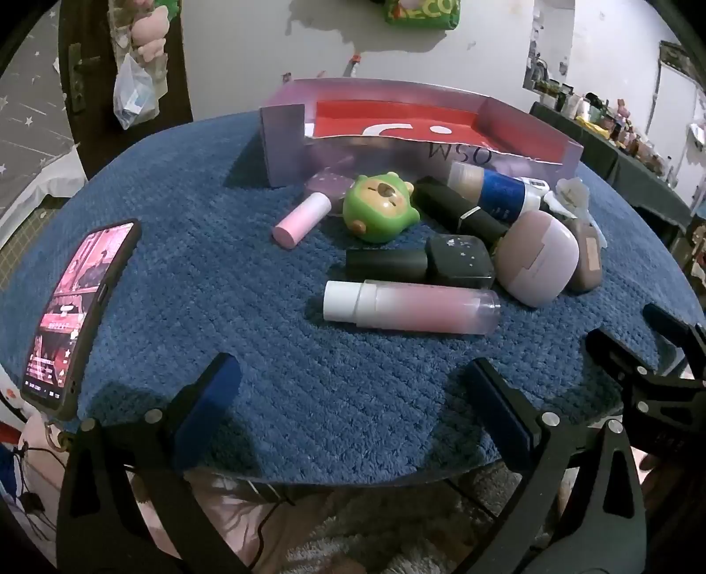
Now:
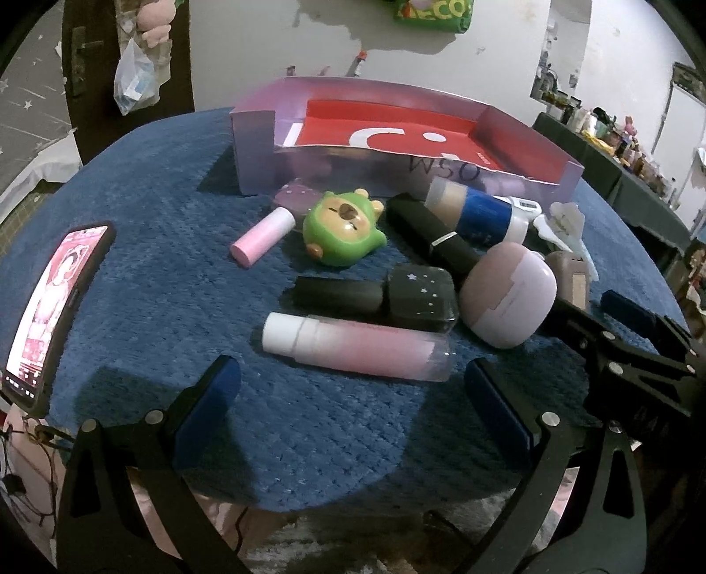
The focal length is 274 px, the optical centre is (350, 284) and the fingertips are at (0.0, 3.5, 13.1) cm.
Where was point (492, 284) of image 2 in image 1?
[524, 246]
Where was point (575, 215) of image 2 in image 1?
[580, 189]
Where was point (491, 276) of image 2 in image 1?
[523, 240]
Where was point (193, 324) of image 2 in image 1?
[242, 304]
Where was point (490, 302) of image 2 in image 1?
[523, 262]
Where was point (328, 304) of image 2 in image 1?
[380, 271]
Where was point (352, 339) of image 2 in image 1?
[409, 299]
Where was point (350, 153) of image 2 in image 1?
[376, 142]
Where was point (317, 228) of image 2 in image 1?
[359, 205]
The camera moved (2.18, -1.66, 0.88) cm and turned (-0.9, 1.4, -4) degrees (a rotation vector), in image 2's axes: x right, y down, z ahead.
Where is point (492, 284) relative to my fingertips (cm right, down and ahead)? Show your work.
Same point in image 1: (524, 246)
Lens distortion: too large to triangulate
Depth ≈ 12.0 cm
Right of the camera ≈ 6.9 cm
Down from the camera ≈ 0.0 cm
From the fingertips = (right, down, depth) - fingertips = (6.9, 0.0, 12.0) - (0.0, 3.5, 13.1) = (6.9, -3.5, -1.1) cm
Between the fingers? no
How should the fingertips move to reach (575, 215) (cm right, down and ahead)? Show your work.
Same point in image 1: (580, 189)
Lens distortion: too large to triangulate
Depth ≈ 15.1 cm
Right of the camera ≈ 17.2 cm
Down from the camera ≈ -5.3 cm
From the fingertips = (right, down, depth) - fingertips = (17.2, -5.3, 15.1) - (0.0, 3.5, 13.1) = (17.2, -8.8, 2.0) cm
Between the fingers? no
